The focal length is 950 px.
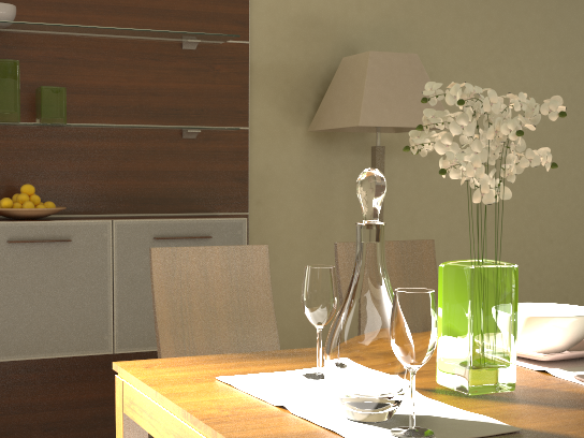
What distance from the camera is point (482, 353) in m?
1.84

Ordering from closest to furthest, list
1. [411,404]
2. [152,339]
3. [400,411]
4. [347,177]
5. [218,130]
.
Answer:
[411,404] → [400,411] → [152,339] → [218,130] → [347,177]

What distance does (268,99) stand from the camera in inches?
183

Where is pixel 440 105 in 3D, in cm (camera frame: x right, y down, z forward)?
(68, -52, 446)

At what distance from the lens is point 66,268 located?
3861mm

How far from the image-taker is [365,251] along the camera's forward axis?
1.61 m

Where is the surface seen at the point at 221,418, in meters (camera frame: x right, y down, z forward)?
(-0.12, 0.35, 1.64)

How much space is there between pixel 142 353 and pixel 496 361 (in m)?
2.76

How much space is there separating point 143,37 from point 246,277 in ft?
6.19

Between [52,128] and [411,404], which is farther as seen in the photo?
[52,128]

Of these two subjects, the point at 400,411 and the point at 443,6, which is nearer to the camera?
the point at 400,411

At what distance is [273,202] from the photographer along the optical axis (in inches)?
185

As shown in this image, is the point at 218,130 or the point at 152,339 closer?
the point at 152,339

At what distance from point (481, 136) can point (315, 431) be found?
0.71m

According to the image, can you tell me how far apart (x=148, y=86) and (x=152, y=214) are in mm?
584

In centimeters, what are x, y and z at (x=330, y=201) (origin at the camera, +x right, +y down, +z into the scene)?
(19, -9, 482)

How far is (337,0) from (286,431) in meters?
3.55

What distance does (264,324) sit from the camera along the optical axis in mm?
2683

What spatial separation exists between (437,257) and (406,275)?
221 centimetres

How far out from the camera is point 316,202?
188 inches

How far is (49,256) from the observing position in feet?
12.6

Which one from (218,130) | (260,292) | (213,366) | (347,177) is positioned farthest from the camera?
(347,177)

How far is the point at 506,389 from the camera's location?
1871mm
